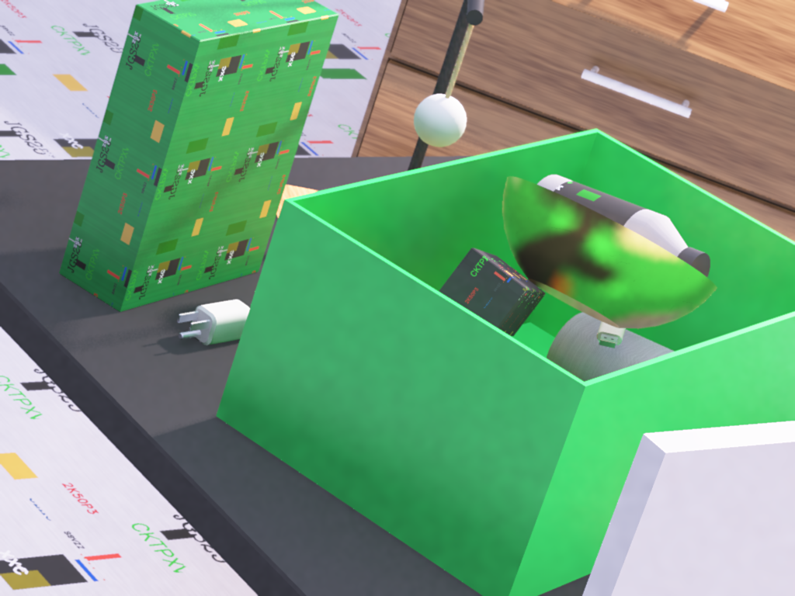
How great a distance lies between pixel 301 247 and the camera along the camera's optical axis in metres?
2.16

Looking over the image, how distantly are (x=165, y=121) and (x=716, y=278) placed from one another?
1.437ft

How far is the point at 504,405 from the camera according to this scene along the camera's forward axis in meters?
2.08

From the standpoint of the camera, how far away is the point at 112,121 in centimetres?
230.5

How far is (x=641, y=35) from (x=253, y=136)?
1480 mm

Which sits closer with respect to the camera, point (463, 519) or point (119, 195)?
point (463, 519)

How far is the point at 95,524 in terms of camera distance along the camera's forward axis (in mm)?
3322

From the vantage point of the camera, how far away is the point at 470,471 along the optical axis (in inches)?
83.04

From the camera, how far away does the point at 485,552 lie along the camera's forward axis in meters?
2.11

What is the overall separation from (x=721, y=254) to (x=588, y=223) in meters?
0.21

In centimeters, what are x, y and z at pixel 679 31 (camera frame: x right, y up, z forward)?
(32.2, 30.4, 369.2)

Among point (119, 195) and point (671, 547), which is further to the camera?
point (119, 195)

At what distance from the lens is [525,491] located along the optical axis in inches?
82.09

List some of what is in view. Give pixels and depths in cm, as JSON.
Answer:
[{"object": "bowl", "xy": [597, 261], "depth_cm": 223.5}, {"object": "charger", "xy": [216, 322], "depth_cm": 231.8}]

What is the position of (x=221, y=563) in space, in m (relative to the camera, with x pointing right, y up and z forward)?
(-0.181, -0.273, 3.326)

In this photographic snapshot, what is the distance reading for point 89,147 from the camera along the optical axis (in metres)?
4.17

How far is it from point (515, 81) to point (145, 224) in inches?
62.08

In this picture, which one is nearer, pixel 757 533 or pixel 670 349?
pixel 757 533
